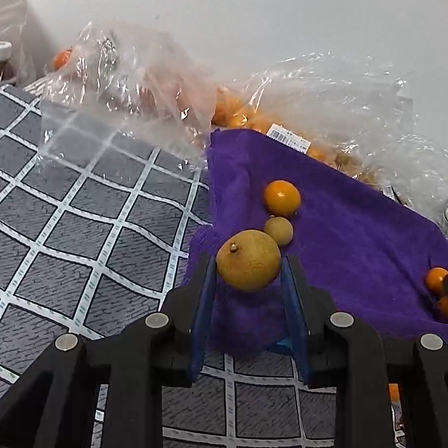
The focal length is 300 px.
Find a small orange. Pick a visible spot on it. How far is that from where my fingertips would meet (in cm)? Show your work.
Where the fingertips would meet: at (246, 264), depth ≈ 13.1 cm
Small orange: at (281, 196), depth ≈ 26.4 cm
Ahead = object depth − fingertip depth = 26.4 − 13.1 = 13.3 cm
Right of the fingertips ≈ 3.0 cm
Down from the fingertips ≈ -2.5 cm
Distance = √(ahead² + right² + down²) = √(13.3² + 3.0² + (-2.5)²) = 13.9 cm
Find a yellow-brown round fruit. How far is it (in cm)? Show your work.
Location: (248, 261)
Opposite edges: (227, 283), (272, 238)
Span in pixels = √((272 − 227)² + (283 − 238)²) = 64 px
True span ≈ 2.6 cm
Depth = focal length × true span ÷ span in pixels = 300 × 2.6 ÷ 64 = 12.2 cm
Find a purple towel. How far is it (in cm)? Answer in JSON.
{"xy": [362, 247], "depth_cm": 30.7}
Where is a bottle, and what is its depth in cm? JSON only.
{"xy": [0, 70], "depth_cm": 24.4}
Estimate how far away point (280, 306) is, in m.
0.155
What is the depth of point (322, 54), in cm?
39.2
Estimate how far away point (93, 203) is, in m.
0.190
